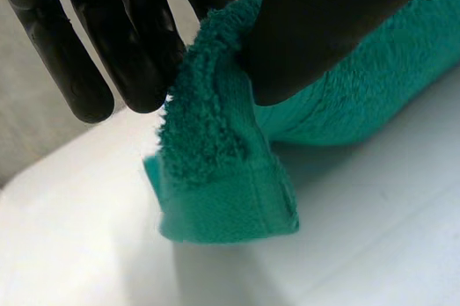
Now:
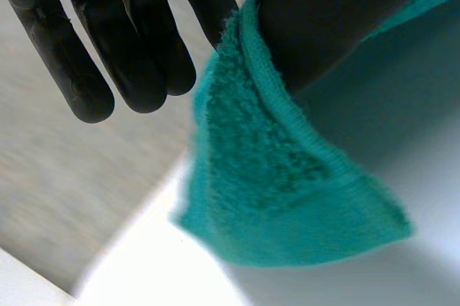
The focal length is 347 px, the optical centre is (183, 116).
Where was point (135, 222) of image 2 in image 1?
[72, 144]
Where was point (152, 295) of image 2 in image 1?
[79, 196]
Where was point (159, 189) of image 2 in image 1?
[99, 124]
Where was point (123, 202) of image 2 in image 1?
[66, 125]
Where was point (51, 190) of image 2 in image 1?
[6, 97]
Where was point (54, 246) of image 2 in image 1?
out of view
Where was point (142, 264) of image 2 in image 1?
[73, 175]
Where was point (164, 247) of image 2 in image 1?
[95, 167]
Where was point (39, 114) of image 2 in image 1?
[14, 29]
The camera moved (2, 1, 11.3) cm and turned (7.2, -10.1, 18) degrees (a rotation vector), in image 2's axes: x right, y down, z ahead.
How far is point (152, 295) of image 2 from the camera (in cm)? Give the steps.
Match in image 1: (79, 196)
Lens distortion: small
With the camera's turn undone = (79, 196) rotated by (-7.2, 10.1, -18) degrees = (176, 259)
Shift in y = 259 - 295 = -36 px
Pixels from centre = 259 - 116 = 143 px
Depth = (focal length * move down - pixels from centre * move ahead) / shift = (347 * 1 - 143 * 11.3) / (-36) = (347 - 1615.9) / (-36) = -1268.9 / (-36) = 35.2 cm
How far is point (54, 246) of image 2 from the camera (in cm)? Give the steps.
Match in image 1: out of view, so can't triangulate
Depth by eye ~ 56.9 cm
